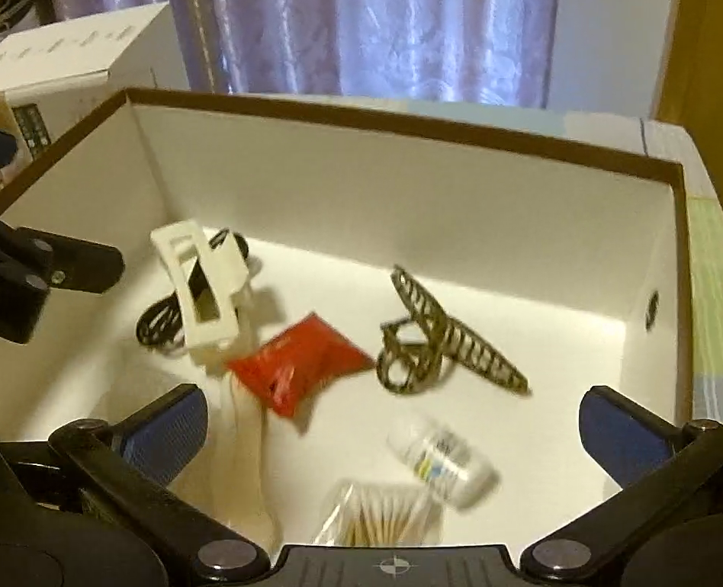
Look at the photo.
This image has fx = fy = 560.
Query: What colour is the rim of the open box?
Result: Brown
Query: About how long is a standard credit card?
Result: About 8.5 centimetres
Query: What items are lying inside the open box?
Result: Two hair clips, a black cable, a shiny packet, a small bottle, a bag of cotton swabs and a long beige item
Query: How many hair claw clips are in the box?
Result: Two
Query: Estimate depth: the spot at pixel (238, 520).
Result: Approx. 0.25 m
